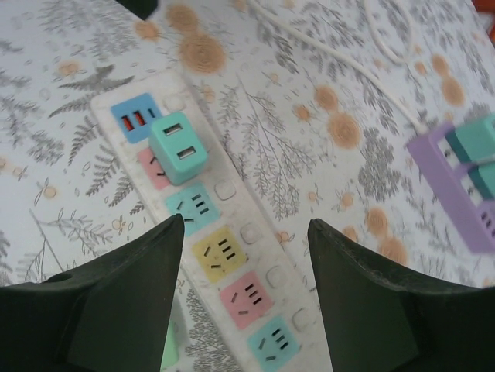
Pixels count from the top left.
If you convert top-origin pixel y to y-up coordinates using y' = height - y, which has the larger y', the white power strip or the teal plug adapter?
Answer: The teal plug adapter
A pointer held at the teal plug adapter should indicate the white power strip. Which way in the image does it aim horizontally, right or left?
Answer: Right
Annotating this image, I draw a line starting at the teal plug adapter and ending at the gripper. Does it head right or left?
Answer: Right
Which is nearer to bumping into the bottom border of the picture: the teal plug adapter or the white power strip?
Answer: The white power strip
